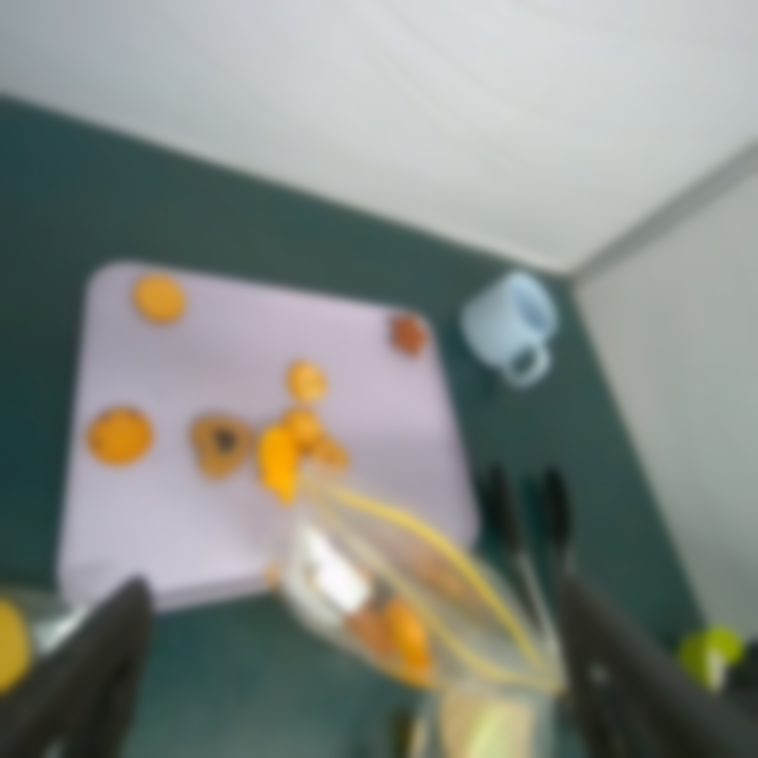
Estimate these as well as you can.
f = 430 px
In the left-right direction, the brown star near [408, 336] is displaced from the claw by 0.067 meters to the right.
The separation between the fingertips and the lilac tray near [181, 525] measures 0.272 meters.
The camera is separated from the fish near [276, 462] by 0.370 meters.
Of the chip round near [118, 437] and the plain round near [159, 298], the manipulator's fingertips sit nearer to the chip round.
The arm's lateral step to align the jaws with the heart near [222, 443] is 0.110 meters to the left.
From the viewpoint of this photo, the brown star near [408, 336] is 0.514 meters away.
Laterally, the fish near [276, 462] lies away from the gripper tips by 0.067 meters to the left.
